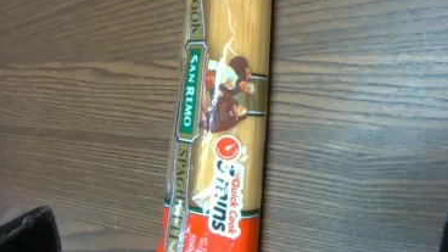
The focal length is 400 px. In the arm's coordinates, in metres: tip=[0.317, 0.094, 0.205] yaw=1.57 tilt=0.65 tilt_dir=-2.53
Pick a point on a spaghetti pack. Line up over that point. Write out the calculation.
Spaghetti pack: pixel (208, 245)
Where the gripper would land: (364, 156)
Offset right in the picture: about -0.109 m
Offset up in the picture: about -0.068 m
Picture right, in the arm's axes = (cos(yaw), sin(yaw)) = (cos(1.57), sin(1.57)) = (0.001, 1.000)
Picture up, in the arm's axes = (-sin(yaw), cos(yaw)) = (-1.000, 0.001)
Move = offset right * picture right + offset up * picture up = -0.109 * (0.001, 1.000) + (-0.068) * (-1.000, 0.001) = (0.068, -0.109) m
Goal = tip + move = (0.317, 0.094) + (0.068, -0.109) = (0.385, -0.015) m
Length of the move = sqrt(0.068^2 + (-0.109)^2) = 0.128 m
Lined up before moving (within 0.02 m)? 0.128 >= 0.02, so no
